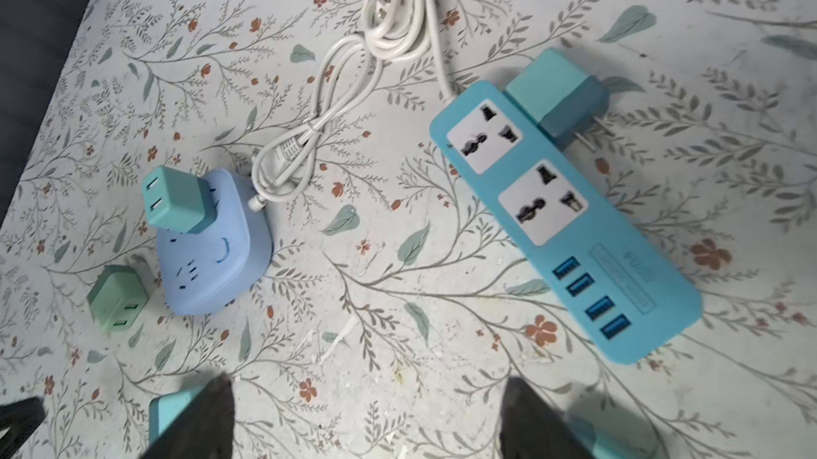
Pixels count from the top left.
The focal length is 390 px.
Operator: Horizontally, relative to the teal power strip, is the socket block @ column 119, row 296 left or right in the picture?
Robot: Left.
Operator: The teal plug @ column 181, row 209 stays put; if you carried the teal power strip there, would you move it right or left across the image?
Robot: Left.
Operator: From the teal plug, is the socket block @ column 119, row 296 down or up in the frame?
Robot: Down.
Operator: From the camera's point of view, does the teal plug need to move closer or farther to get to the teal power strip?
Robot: Closer.
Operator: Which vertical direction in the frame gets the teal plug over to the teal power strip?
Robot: Down.
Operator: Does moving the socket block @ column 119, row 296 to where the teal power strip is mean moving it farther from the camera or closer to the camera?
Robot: Closer.
